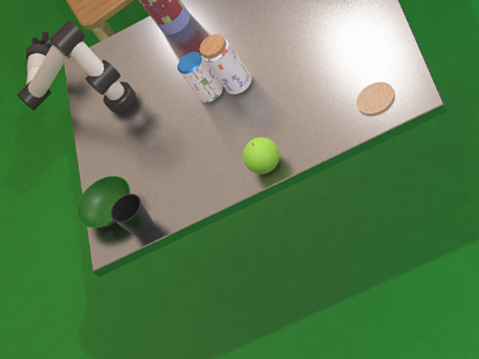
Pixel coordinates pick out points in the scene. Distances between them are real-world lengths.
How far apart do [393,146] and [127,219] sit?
1.03 metres

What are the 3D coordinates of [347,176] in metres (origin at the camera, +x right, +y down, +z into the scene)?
(0.313, -0.010, 3.695)

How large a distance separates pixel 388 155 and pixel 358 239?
0.934ft

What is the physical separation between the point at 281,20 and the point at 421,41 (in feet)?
2.74

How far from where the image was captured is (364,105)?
9.419ft

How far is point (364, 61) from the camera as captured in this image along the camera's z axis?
2.96 metres

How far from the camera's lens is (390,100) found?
284.4 cm

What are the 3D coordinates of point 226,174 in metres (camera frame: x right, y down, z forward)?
(-0.030, -0.011, 2.945)

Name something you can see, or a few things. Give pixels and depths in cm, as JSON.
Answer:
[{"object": "can", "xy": [200, 77], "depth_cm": 304.2}, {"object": "jar", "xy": [225, 63], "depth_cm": 299.9}]

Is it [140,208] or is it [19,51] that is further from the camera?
[19,51]

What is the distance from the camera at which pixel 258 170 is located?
112.30 inches

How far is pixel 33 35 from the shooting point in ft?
15.70

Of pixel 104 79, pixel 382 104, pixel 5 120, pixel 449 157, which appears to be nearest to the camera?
pixel 382 104

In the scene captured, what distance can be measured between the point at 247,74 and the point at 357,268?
720 mm

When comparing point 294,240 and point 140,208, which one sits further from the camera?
point 294,240

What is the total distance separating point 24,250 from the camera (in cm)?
412.6

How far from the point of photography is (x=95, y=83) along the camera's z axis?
3155 mm

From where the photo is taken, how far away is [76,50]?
122.58 inches
